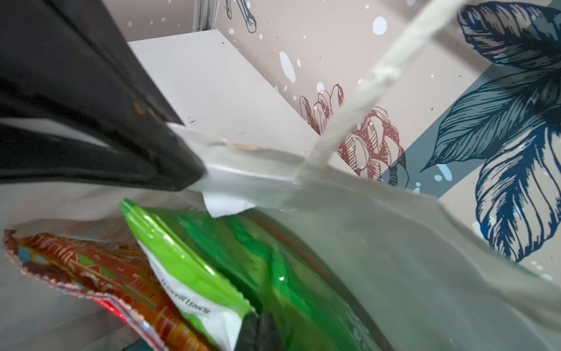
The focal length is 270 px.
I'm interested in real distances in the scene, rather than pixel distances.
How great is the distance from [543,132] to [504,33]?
12.2 cm

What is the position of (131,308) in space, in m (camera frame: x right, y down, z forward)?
(-0.063, 0.052, 0.106)

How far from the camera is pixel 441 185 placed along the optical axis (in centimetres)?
45.1

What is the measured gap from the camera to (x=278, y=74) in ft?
1.94

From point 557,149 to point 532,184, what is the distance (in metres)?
0.05

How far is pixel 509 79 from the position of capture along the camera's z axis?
0.35 metres

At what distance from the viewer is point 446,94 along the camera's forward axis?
403 mm

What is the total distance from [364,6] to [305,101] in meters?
0.19

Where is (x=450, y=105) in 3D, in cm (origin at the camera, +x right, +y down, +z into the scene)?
(24.1, -9.4, 40.4)

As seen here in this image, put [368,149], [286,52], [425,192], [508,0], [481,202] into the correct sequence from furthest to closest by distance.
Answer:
[286,52]
[368,149]
[425,192]
[481,202]
[508,0]

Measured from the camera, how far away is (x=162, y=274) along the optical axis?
10.5cm

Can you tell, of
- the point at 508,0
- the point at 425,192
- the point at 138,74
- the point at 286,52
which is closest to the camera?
the point at 138,74

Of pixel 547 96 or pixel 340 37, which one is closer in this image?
pixel 547 96

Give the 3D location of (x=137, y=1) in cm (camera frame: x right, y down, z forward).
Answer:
(-31.0, -34.8, 54.3)

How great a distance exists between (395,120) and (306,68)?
198mm

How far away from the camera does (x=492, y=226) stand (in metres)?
0.42

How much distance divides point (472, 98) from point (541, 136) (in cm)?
8.4

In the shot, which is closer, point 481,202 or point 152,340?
point 152,340

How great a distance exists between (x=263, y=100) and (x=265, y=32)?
0.14 metres

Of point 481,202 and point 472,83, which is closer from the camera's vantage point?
point 472,83

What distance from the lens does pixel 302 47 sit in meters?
0.53

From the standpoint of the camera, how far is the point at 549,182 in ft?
1.20

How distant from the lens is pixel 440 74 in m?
0.40
